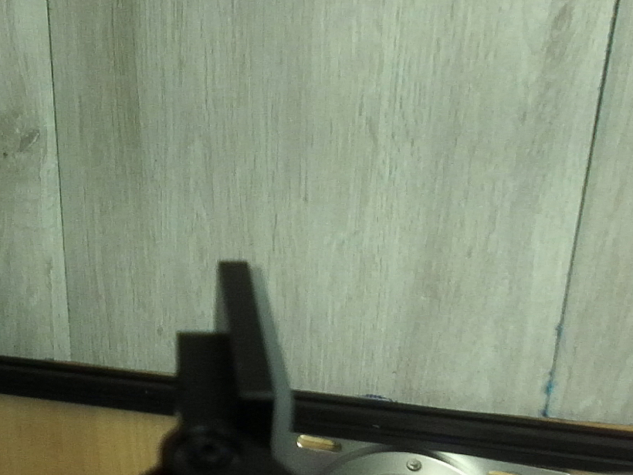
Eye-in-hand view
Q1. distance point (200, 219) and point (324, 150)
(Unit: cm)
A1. 8.7 centimeters

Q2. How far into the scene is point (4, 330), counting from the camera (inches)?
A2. 21.9 inches

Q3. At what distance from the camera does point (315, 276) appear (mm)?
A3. 520 millimeters

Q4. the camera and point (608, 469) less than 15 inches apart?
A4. no

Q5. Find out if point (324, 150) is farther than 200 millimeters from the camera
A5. yes

